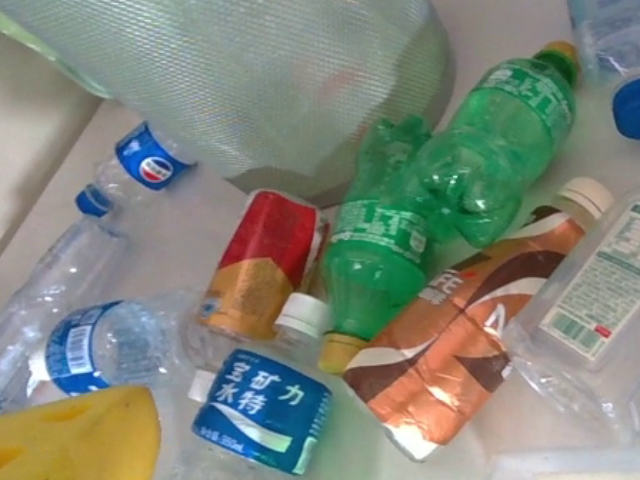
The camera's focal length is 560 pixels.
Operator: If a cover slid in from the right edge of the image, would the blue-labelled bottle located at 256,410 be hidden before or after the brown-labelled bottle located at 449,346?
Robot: After
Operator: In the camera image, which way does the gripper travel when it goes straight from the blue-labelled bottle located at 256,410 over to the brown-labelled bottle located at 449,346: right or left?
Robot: Right
